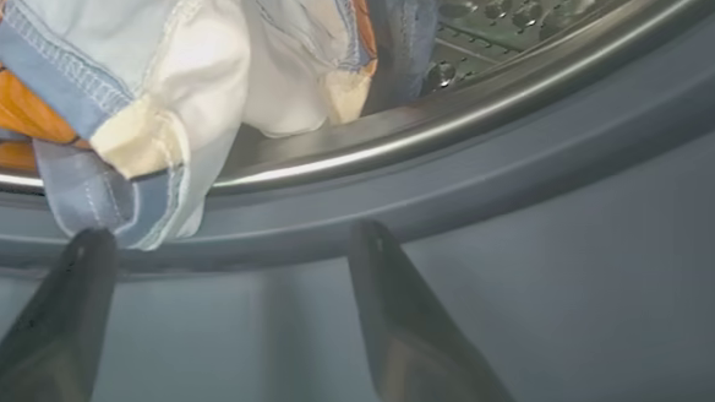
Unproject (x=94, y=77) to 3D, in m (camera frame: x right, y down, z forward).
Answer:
(-0.063, -0.029, 0.135)

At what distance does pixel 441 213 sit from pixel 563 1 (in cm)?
18.5

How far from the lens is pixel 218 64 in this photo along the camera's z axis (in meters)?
0.139

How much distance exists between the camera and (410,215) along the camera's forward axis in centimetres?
15.0

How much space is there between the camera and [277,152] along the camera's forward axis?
17.6 centimetres

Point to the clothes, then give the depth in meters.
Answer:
[163,10], 0.140 meters

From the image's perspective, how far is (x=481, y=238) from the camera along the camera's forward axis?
0.137 m

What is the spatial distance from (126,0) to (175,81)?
27 mm

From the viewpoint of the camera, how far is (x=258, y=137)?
0.593 feet

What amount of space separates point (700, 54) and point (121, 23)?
121 millimetres

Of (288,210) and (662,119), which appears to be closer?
(662,119)

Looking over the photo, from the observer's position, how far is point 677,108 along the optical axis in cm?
11.7

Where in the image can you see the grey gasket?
(691, 219)

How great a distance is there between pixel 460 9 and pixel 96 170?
229 mm

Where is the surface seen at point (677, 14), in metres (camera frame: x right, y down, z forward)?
(0.057, -0.034, 0.116)

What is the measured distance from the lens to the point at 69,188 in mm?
137

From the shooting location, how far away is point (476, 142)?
14.7 centimetres
